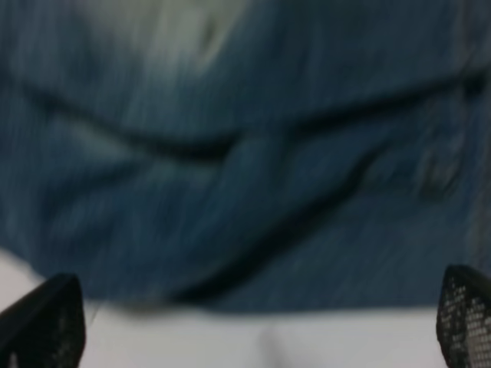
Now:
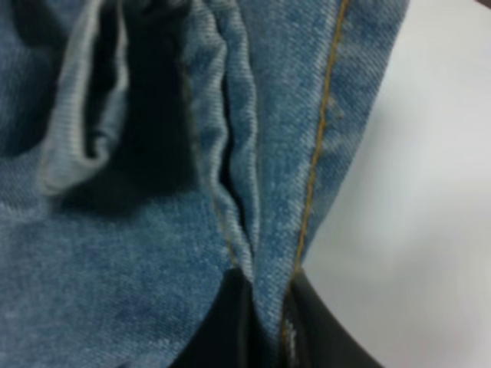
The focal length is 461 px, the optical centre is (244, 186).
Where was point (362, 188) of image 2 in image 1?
out of view
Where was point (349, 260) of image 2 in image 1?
out of view
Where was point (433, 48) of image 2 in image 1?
out of view
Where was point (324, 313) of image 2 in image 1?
on the gripper
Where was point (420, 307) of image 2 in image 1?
out of view
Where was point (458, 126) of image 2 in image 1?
out of view
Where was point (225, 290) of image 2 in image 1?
on the gripper
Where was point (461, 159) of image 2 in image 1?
out of view
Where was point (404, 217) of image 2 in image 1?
out of view
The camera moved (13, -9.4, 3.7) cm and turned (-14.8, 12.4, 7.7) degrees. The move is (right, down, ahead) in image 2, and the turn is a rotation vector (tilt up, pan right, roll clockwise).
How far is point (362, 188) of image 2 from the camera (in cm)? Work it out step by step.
Match in image 1: out of view, so can't triangulate
Depth ≈ 25.7 cm
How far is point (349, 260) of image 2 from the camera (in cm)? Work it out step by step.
Match in image 1: out of view, so can't triangulate
Depth ≈ 26.3 cm
